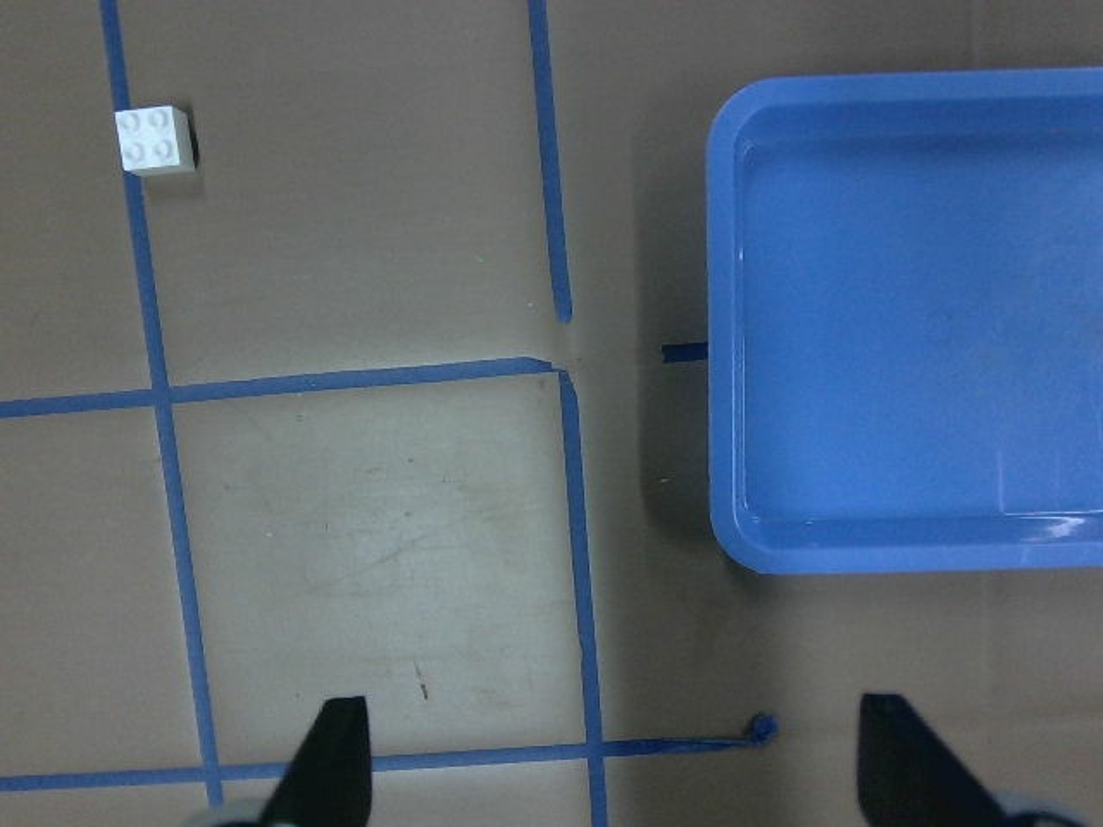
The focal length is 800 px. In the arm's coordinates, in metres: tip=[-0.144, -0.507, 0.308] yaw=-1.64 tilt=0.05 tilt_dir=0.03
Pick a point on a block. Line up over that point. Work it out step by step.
Block: pixel (155, 138)
Spot straight below the gripper: (584, 477)
Error right in the picture ≈ -0.232 m
Error up in the picture ≈ 0.194 m
Picture right, in the arm's axes = (cos(yaw), sin(yaw)) = (cos(-1.64), sin(-1.64)) = (-0.069, -0.998)
Picture up, in the arm's axes = (-sin(yaw), cos(yaw)) = (0.998, -0.069)
Move = error right × picture right + error up × picture up = -0.232 × (-0.069, -0.998) + 0.194 × (0.998, -0.069) = (0.210, 0.218) m
New position = tip + move = (-0.144, -0.507) + (0.210, 0.218) = (0.066, -0.289) m
Distance to move = √(0.210² + 0.218²) = 0.303 m
Lined up already (within 0.02 m)? 0.303 ≥ 0.02, so no
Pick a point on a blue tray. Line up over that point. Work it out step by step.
Blue tray: pixel (905, 223)
Spot straight below the gripper: (584, 477)
Error right in the picture ≈ 0.184 m
Error up in the picture ≈ 0.144 m
Picture right, in the arm's axes = (cos(yaw), sin(yaw)) = (cos(-1.64), sin(-1.64)) = (-0.069, -0.998)
Picture up, in the arm's axes = (-sin(yaw), cos(yaw)) = (0.998, -0.069)
Move = error right × picture right + error up × picture up = 0.184 × (-0.069, -0.998) + 0.144 × (0.998, -0.069) = (0.131, -0.194) m
New position = tip + move = (-0.144, -0.507) + (0.131, -0.194) = (-0.013, -0.701) m
Distance to move = √(0.131² + (-0.194)²) = 0.234 m
Lined up already (within 0.02 m)? 0.234 ≥ 0.02, so no
